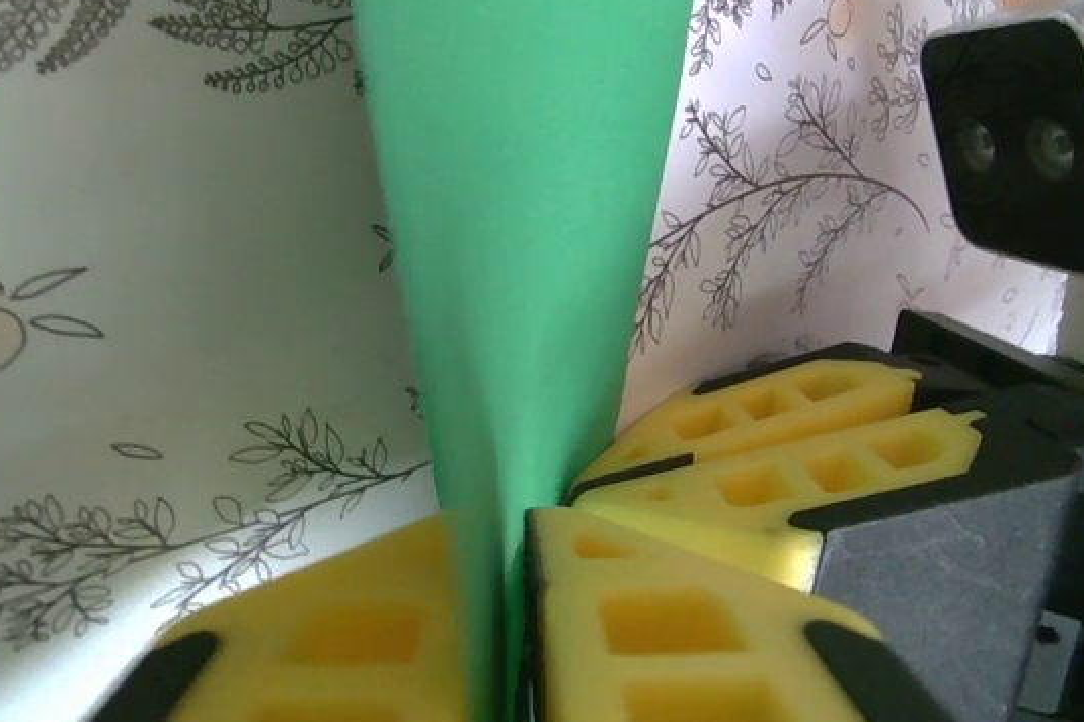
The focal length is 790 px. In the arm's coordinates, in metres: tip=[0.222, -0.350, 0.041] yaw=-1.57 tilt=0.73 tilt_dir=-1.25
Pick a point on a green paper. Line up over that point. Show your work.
Green paper: pixel (521, 128)
Where the gripper would land: (391, 458)
Error right in the picture ≈ 0.012 m
Error up in the picture ≈ 0.047 m
Picture right, in the arm's axes = (cos(yaw), sin(yaw)) = (cos(-1.57), sin(-1.57)) = (0.001, -1.000)
Picture up, in the arm's axes = (-sin(yaw), cos(yaw)) = (1.000, 0.001)
Move = error right · picture right + error up · picture up = 0.012 · (0.001, -1.000) + 0.047 · (1.000, 0.001) = (0.047, -0.012) m
Goal = tip + move = (0.222, -0.350) + (0.047, -0.012) = (0.269, -0.362) m
Length of the move = √(0.047² + (-0.012)²) = 0.049 m
Lined up already (within 0.02 m)? 0.049 ≥ 0.02, so no
